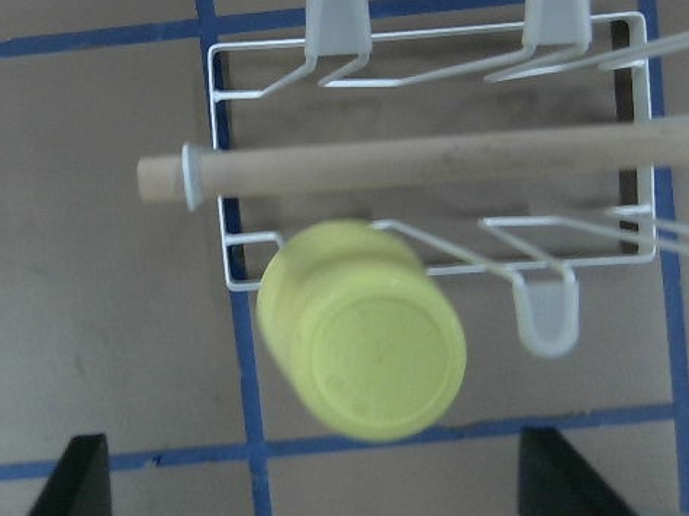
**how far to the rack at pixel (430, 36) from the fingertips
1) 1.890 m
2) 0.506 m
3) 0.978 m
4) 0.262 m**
4)

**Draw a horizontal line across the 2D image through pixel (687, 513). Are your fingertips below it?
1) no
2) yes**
1)

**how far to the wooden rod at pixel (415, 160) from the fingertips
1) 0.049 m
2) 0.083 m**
2)

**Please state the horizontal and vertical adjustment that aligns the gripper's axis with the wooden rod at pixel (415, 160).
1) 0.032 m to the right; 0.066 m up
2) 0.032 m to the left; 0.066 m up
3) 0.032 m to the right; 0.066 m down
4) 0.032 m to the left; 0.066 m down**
1)

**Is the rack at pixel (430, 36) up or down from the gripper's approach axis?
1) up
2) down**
1)

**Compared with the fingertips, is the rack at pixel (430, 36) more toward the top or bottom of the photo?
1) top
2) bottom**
1)

